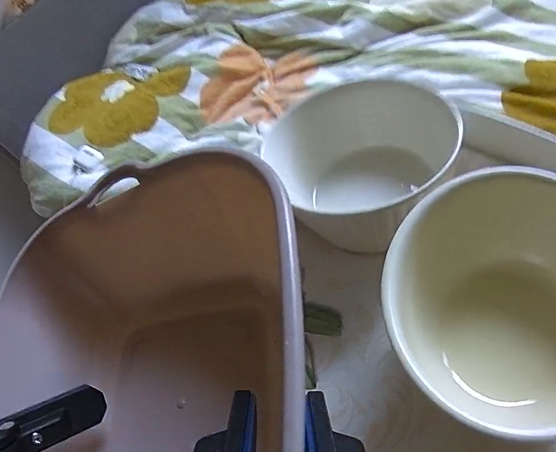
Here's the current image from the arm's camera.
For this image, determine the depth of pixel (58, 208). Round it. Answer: 66 centimetres
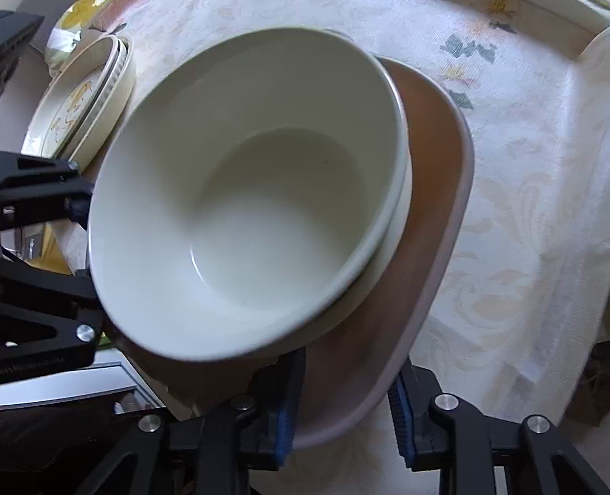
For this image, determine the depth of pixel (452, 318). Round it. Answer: 13 centimetres
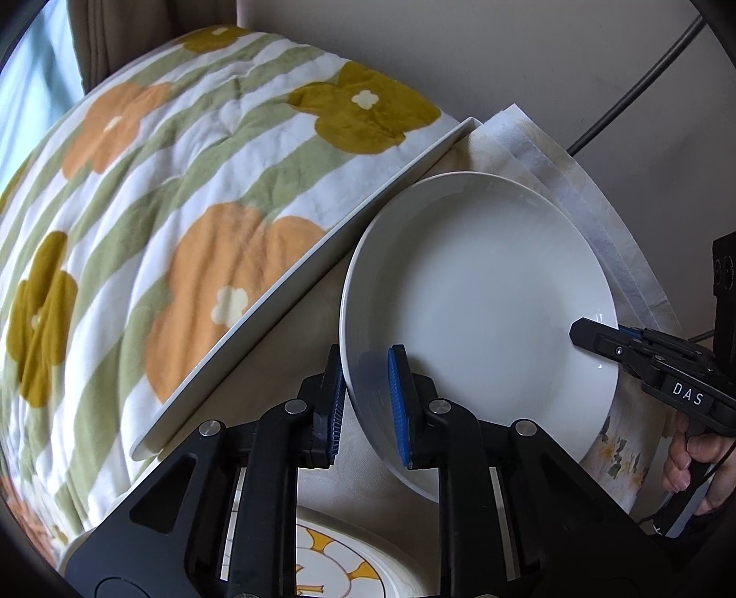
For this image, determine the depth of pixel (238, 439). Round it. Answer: 7 centimetres
